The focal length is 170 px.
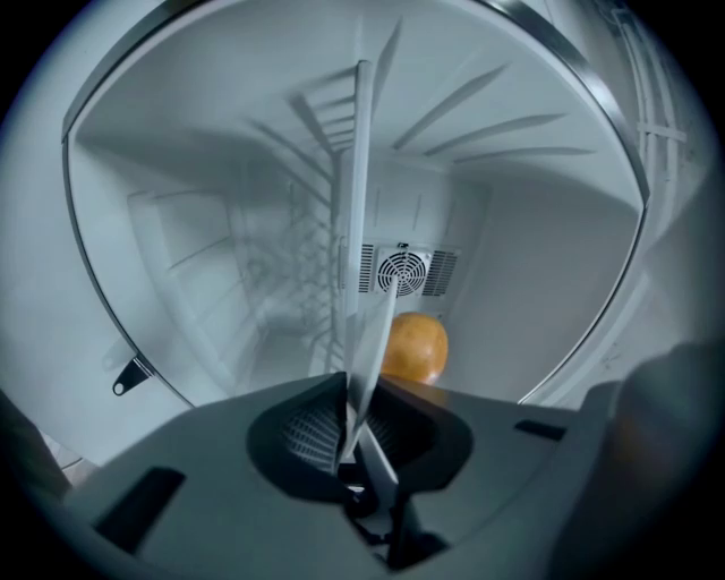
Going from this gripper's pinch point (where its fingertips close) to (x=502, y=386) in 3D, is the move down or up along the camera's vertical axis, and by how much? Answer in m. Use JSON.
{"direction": "down", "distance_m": 0.089}

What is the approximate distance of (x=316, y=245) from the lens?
25.0 centimetres

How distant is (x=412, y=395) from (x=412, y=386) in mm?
13

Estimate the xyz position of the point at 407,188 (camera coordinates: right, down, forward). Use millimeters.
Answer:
(63, -142, 213)

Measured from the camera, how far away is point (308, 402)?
0.07m

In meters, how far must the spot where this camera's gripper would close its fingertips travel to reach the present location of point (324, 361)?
0.23

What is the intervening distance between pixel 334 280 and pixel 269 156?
20.7 centimetres

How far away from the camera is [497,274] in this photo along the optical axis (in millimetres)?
220

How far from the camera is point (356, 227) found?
73 millimetres

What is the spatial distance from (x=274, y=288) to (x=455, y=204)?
1.076ft

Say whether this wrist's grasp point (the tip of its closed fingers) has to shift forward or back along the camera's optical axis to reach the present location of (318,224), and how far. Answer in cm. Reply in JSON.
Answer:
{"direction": "forward", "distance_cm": 12.3}

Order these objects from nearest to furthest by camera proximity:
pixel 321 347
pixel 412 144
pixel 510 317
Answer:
pixel 412 144, pixel 510 317, pixel 321 347

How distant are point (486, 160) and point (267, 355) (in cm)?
44.4

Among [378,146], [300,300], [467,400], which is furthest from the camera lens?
[300,300]

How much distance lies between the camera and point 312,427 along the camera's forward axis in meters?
0.07

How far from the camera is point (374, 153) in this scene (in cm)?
18.1

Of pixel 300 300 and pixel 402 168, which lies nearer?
pixel 402 168

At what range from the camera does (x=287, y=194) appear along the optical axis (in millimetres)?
206

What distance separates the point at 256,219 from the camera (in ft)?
0.71

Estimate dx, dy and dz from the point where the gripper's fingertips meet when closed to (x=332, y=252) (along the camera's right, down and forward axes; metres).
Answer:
(-0.053, -0.112, 0.147)

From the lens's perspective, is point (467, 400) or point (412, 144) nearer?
point (467, 400)

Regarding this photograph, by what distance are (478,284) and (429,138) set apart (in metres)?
0.24

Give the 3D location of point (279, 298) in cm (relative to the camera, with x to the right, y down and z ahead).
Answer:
(-15.1, 1.5, 29.6)

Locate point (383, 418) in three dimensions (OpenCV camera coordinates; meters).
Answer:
(0.013, 0.075, 0.086)

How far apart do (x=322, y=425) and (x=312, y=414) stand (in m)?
0.02

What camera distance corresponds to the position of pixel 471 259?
27.0cm

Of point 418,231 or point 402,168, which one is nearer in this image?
point 402,168
